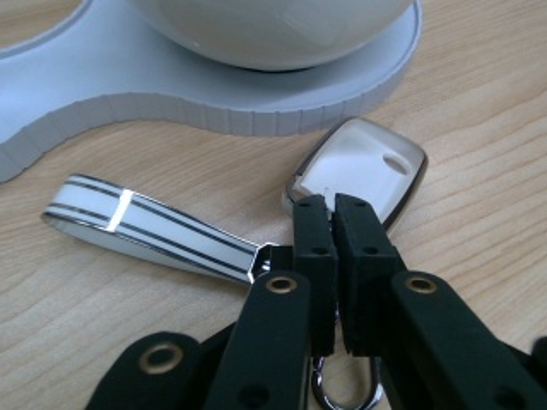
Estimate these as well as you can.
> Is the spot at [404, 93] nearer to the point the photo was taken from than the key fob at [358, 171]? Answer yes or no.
No
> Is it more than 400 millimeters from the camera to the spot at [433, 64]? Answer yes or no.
No
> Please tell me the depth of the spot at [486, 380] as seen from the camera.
49 millimeters
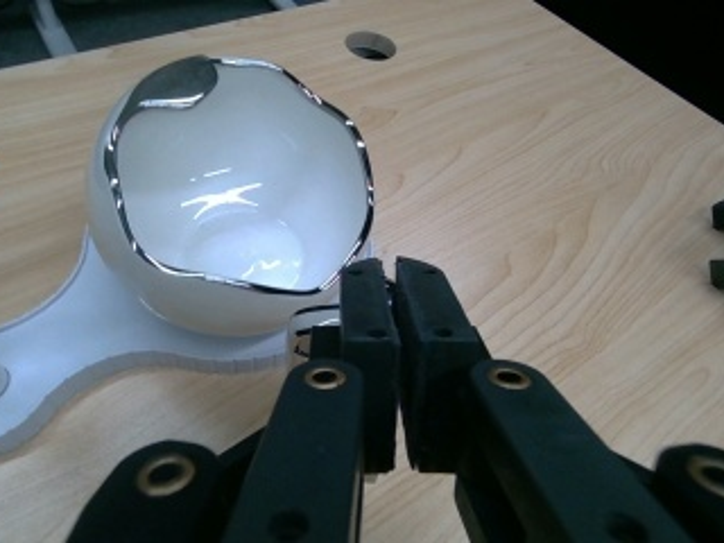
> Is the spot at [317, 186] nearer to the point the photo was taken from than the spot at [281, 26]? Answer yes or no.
Yes
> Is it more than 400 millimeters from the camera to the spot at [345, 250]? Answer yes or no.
No
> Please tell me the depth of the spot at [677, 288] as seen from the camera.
352 millimeters
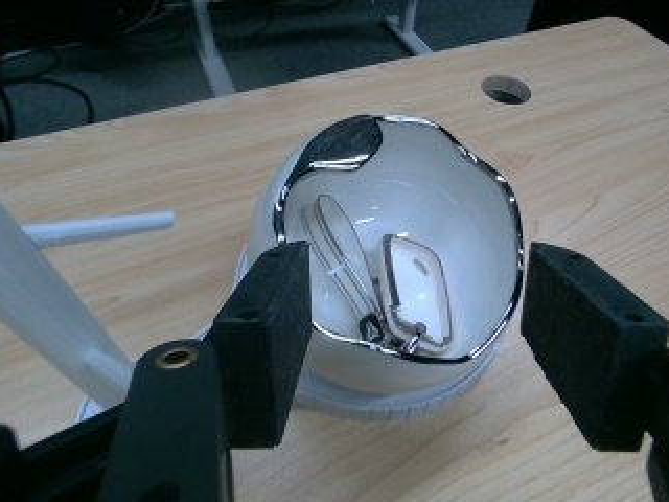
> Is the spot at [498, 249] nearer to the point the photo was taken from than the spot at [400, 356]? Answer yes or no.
No
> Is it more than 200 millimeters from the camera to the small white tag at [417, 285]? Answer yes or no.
Yes
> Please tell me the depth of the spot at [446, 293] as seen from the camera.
252 millimeters
